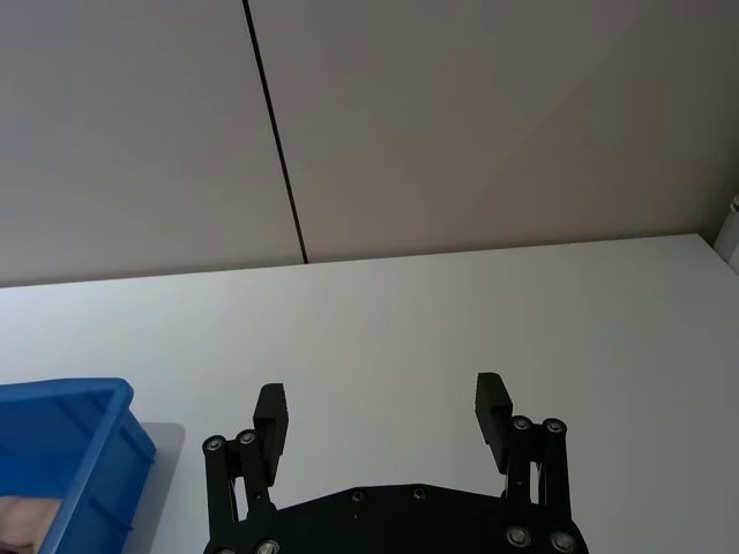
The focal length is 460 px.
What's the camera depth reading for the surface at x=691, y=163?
42.9 centimeters

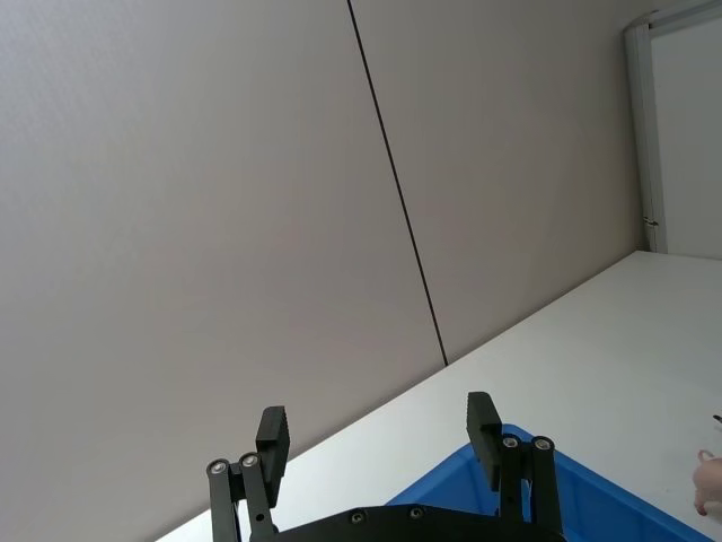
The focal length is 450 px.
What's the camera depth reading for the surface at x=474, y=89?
57.4 centimeters

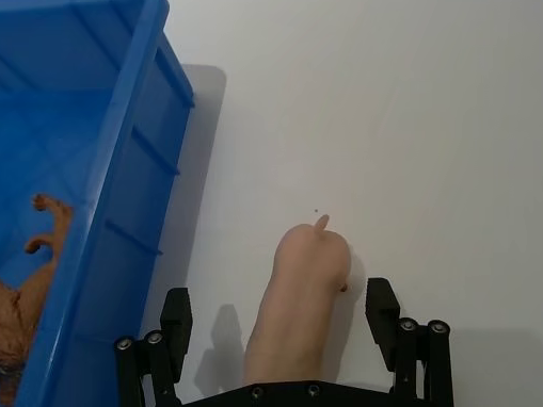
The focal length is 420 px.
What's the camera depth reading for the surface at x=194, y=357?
20.4 centimeters

